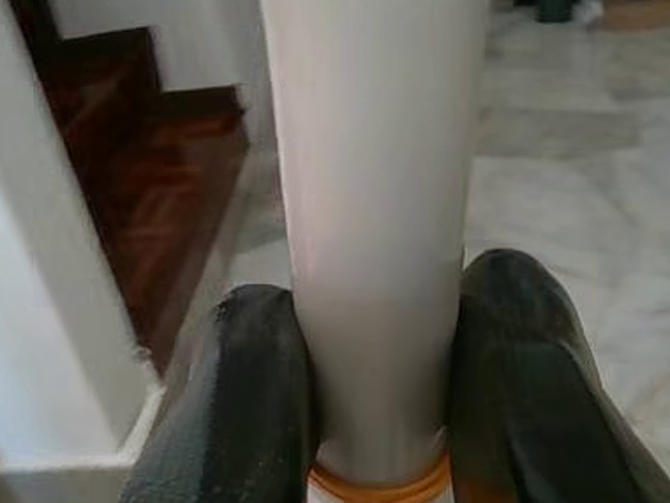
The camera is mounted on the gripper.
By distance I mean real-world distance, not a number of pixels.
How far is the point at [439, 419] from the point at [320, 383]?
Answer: 1.7 cm.
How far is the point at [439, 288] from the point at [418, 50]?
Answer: 2.8 cm.
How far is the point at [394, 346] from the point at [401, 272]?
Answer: 1.0 cm.
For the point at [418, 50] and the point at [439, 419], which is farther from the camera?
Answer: The point at [439, 419].
